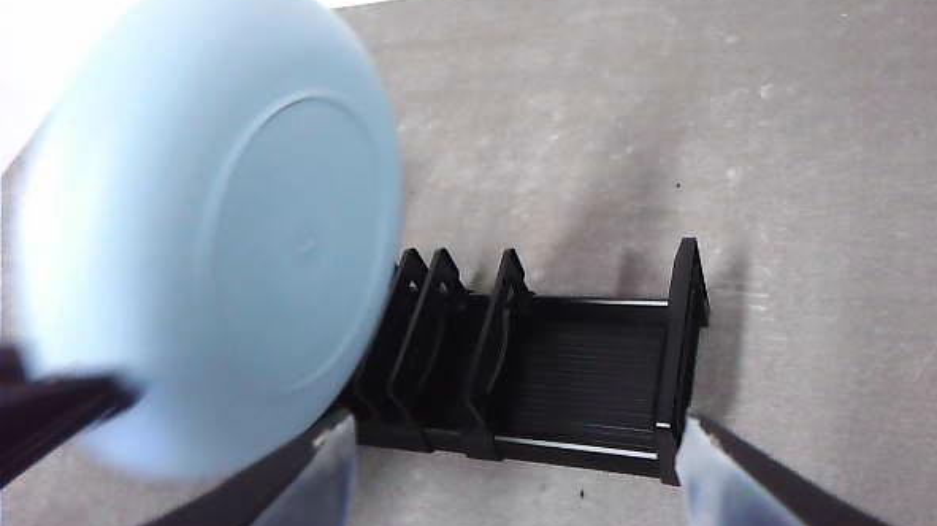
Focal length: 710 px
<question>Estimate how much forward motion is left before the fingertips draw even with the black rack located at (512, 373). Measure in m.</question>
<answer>In the pointing direction, the distance still to close between the jaws and the black rack located at (512, 373) is 0.302 meters.</answer>
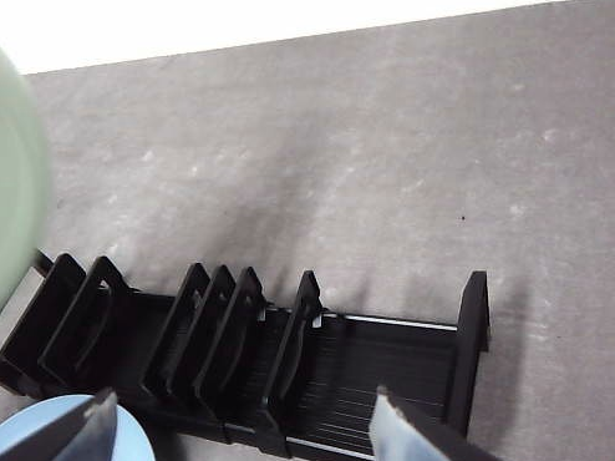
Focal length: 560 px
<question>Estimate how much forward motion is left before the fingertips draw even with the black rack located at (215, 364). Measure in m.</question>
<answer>In the pointing direction, the distance still to close between the jaws and the black rack is 0.221 meters.</answer>
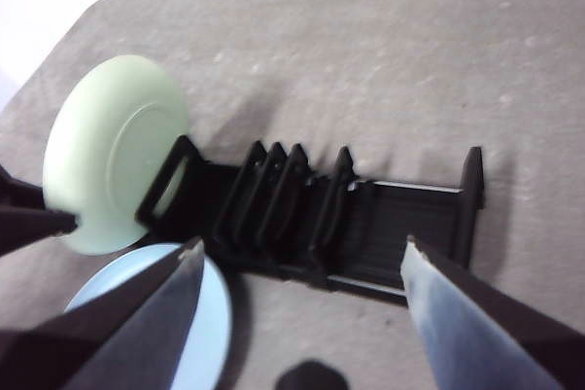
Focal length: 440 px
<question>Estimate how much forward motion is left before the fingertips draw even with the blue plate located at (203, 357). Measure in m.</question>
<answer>In the pointing direction, the distance still to close between the jaws and the blue plate is 0.195 meters.</answer>
